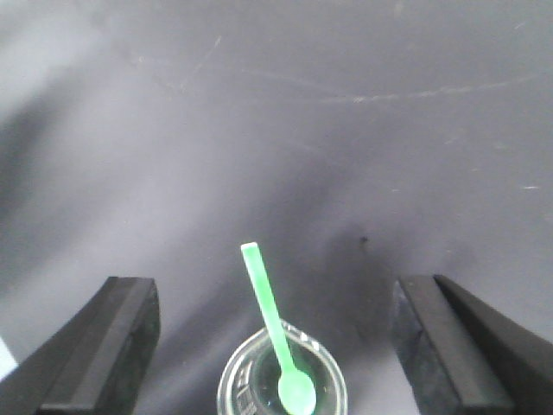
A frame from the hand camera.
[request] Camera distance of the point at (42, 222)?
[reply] I'd estimate 25.4 centimetres.
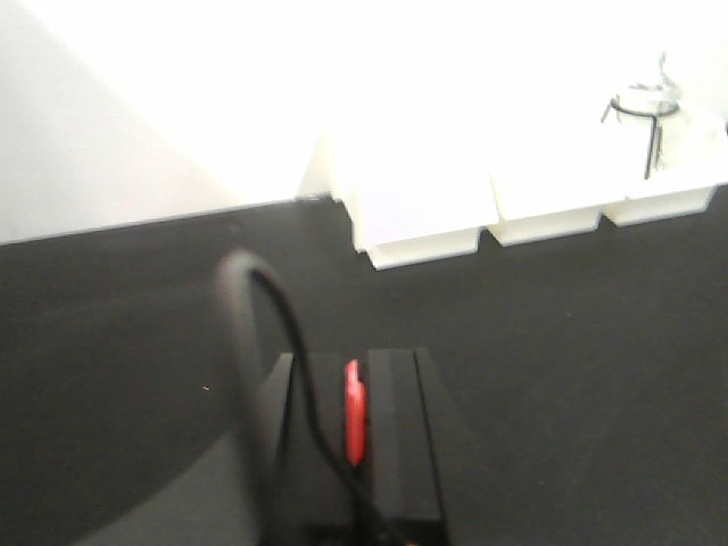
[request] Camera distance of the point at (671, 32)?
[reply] I'd estimate 83.8 centimetres.
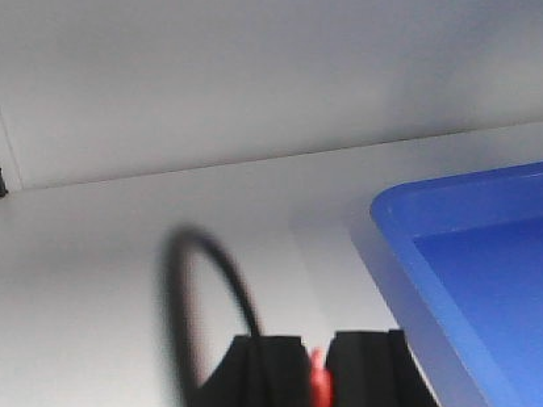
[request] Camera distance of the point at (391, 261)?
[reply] I'd estimate 39.6 centimetres.
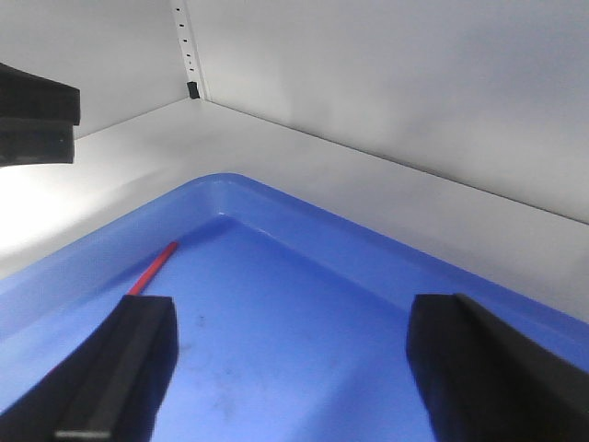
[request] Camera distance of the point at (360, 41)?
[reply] I'd estimate 41.6 centimetres.
